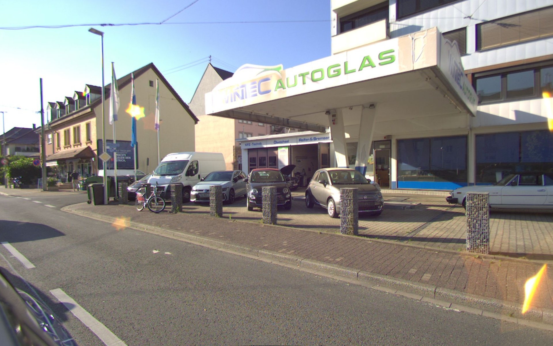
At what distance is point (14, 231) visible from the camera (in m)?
8.21

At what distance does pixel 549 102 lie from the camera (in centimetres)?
1182

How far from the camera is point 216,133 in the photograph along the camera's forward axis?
143ft

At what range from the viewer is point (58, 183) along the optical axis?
31693 mm

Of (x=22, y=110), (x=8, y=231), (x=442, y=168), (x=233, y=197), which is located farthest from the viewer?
(x=22, y=110)

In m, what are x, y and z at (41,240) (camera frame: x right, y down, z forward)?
(-5.55, 1.60, 6.91)

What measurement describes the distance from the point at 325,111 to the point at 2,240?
11.5 meters

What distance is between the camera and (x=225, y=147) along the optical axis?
4225cm

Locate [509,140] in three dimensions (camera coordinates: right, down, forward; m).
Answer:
(10.96, -1.40, 13.29)

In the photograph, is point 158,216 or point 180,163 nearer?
point 158,216

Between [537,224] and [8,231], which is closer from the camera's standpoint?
[537,224]

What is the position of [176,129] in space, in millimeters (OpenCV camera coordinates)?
(-11310, -4918, 34063)

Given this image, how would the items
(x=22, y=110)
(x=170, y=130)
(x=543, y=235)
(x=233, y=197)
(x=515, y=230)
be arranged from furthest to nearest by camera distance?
(x=170, y=130) > (x=22, y=110) > (x=233, y=197) > (x=515, y=230) > (x=543, y=235)

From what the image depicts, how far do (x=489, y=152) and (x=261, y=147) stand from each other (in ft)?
49.5

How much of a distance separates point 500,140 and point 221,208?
1334cm

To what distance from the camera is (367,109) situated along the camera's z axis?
11.6m

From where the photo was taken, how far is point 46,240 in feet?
22.8

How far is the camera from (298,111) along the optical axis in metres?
12.6

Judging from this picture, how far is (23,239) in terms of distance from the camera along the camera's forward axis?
7.01 m

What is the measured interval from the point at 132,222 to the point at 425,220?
346 inches

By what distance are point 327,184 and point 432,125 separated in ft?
28.5

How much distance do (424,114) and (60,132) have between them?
128 feet

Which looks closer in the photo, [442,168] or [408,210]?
[408,210]
